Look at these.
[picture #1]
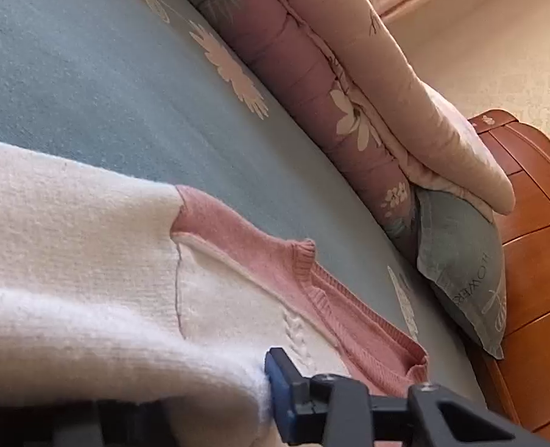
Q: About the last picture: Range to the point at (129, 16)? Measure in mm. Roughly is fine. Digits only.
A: 337
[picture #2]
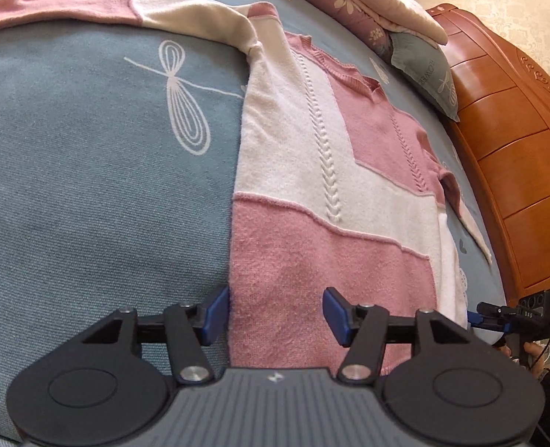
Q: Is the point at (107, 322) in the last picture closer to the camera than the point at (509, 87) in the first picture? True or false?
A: True
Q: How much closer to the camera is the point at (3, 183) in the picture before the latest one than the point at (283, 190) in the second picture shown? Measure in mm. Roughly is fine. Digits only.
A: 86
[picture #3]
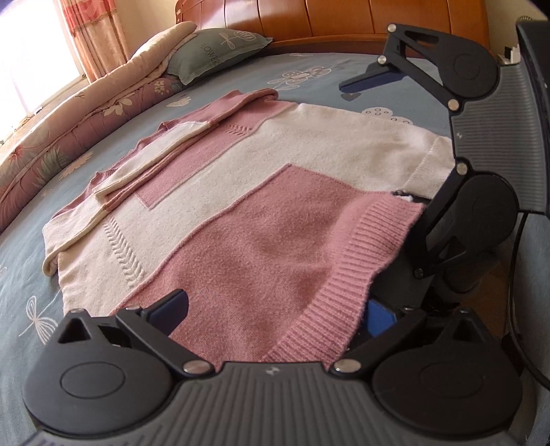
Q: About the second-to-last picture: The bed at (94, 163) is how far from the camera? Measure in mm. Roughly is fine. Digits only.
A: 137
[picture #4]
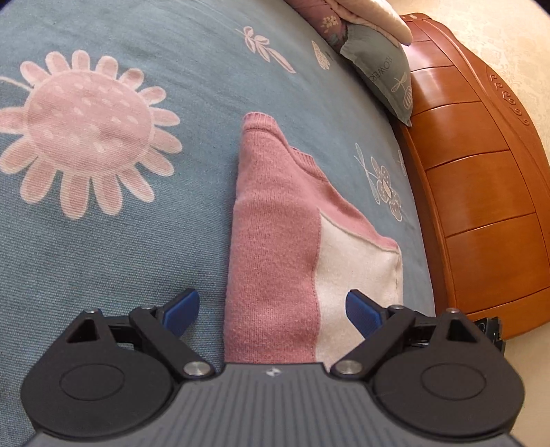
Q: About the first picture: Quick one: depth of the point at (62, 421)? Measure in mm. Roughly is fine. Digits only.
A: 70
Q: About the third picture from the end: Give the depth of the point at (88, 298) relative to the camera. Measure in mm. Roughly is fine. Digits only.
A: 112
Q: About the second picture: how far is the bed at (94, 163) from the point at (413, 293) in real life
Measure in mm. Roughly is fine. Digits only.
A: 318
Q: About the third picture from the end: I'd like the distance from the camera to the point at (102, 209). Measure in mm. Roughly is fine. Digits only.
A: 132
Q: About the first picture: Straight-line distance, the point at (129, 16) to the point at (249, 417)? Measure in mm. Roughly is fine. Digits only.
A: 337
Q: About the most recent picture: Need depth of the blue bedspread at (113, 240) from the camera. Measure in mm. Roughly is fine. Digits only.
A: 121
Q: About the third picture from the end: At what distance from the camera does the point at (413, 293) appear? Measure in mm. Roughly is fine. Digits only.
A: 274
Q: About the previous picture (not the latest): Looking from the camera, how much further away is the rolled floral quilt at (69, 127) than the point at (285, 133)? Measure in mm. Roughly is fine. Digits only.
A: 348
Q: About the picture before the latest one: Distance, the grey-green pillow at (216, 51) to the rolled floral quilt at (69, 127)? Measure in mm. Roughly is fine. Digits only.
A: 632
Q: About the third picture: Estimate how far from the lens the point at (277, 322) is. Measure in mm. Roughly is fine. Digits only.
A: 158
